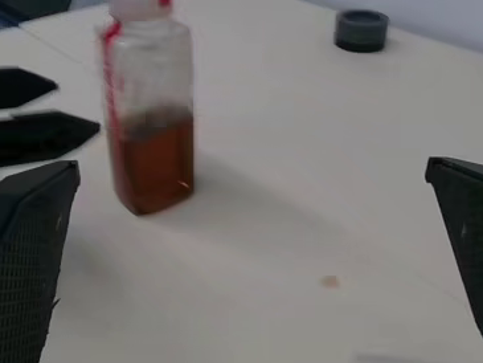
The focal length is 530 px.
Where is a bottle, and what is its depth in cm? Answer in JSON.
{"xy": [146, 47], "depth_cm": 32.1}
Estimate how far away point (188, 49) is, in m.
0.34
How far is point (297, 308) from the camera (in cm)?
29.9
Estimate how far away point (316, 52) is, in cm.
62.8
